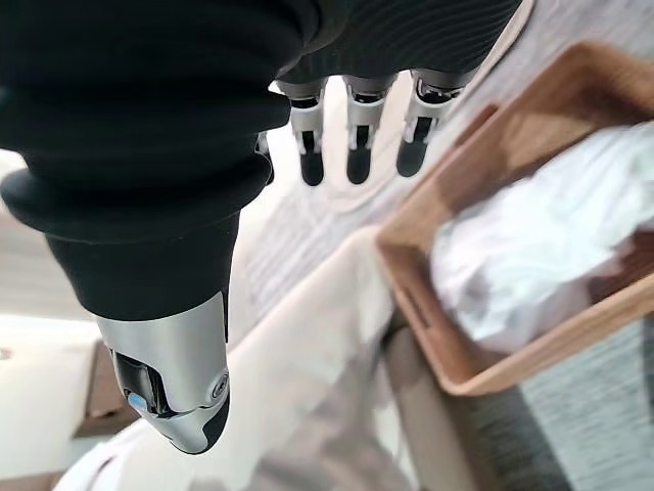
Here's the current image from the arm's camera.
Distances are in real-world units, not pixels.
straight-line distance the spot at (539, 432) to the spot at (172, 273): 58.0cm.
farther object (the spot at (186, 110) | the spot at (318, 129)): The spot at (318, 129).
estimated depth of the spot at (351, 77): 12.3cm.
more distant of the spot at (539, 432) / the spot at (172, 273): The spot at (539, 432).
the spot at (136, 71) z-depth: 4.6cm.
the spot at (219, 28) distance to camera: 4.8cm.
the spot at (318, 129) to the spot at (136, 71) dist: 12.3cm.
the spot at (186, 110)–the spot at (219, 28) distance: 1.3cm.
